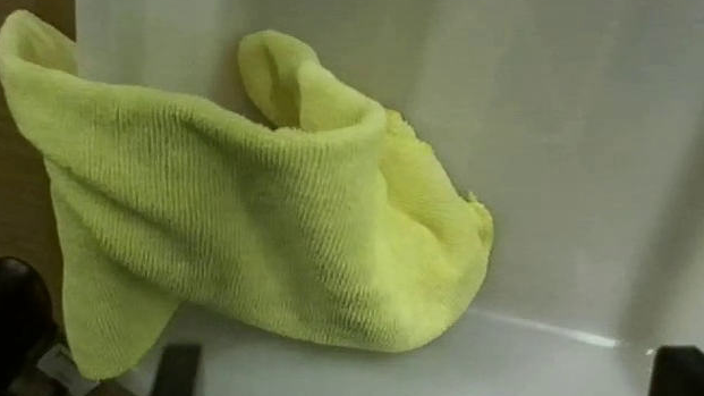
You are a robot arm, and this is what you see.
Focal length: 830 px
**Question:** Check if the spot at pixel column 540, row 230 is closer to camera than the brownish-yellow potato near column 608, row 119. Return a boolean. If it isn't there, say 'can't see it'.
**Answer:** can't see it

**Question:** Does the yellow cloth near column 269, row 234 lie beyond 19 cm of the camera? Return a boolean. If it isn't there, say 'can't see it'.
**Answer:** True

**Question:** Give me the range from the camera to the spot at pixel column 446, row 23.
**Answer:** 34.9 cm.

